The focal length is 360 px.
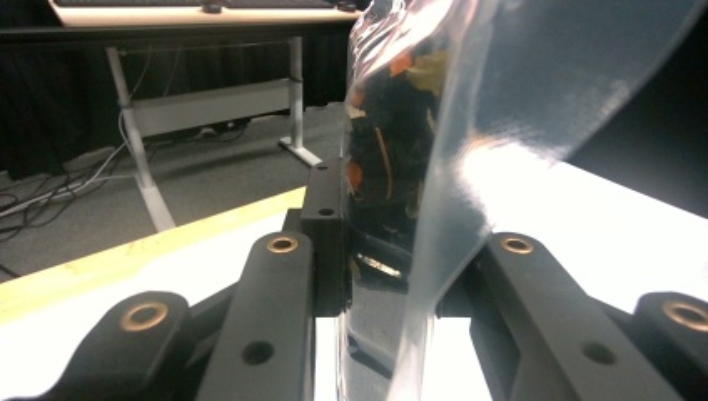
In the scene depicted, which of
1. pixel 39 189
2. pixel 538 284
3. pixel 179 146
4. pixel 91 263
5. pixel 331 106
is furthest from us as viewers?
pixel 331 106

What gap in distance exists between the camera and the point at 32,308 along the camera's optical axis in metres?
0.29

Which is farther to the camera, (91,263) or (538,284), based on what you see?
(91,263)

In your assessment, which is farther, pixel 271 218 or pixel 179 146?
pixel 179 146

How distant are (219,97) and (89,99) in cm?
64.2

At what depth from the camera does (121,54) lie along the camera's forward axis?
4.185 feet

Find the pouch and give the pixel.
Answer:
(401, 167)

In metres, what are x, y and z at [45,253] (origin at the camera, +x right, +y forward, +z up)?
(-1.055, 1.234, -0.184)

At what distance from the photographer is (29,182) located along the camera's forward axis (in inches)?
61.90

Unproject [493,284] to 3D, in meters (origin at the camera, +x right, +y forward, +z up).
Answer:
(0.028, 0.072, -0.017)

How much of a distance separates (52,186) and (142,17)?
3.477 ft

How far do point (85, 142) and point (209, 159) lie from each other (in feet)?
1.91

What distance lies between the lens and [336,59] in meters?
2.28

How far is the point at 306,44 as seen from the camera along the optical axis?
6.926 ft

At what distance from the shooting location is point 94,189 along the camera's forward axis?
156.4cm

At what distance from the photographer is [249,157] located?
186.7cm

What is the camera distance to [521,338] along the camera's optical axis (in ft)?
0.20

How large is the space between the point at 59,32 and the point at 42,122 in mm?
1082
